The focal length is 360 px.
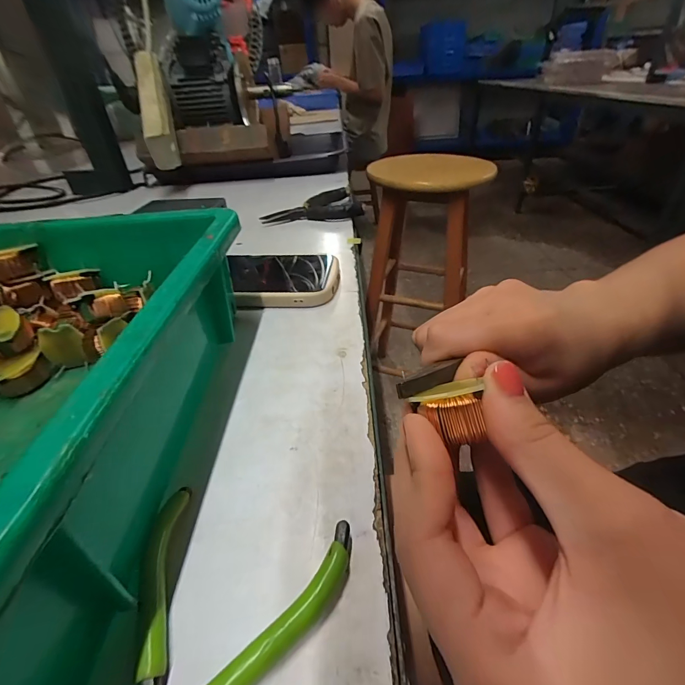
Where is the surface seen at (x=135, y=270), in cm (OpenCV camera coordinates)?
(-15.0, -5.2, 26.5)

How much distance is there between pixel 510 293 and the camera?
0.583 ft

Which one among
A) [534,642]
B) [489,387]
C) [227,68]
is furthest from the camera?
[227,68]

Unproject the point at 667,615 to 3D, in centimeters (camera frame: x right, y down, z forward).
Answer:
(6.9, 5.8, 7.8)

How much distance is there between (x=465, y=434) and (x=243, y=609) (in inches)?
3.90

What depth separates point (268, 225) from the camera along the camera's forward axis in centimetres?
44.9

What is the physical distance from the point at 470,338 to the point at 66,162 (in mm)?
1422

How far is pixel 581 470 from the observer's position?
101mm

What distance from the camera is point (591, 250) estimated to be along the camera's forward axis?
2.121m

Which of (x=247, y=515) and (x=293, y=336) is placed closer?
(x=247, y=515)

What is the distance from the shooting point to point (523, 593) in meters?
0.108

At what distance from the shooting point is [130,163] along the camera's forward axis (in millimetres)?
1057

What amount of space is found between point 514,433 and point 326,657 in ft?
0.307

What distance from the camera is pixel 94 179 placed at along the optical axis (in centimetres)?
66.5

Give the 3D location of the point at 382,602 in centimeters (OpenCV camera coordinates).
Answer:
(1.4, 9.1, 12.8)

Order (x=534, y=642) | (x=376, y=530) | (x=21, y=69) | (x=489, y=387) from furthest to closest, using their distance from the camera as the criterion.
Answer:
(x=21, y=69) > (x=376, y=530) > (x=489, y=387) > (x=534, y=642)

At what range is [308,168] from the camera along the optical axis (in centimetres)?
63.9

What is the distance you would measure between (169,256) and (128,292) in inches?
1.50

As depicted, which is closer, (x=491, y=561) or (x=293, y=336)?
(x=491, y=561)

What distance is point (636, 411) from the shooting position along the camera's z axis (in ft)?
0.821

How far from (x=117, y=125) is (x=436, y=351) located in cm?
143.8

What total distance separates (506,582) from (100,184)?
0.832 m

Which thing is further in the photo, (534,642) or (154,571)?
(154,571)
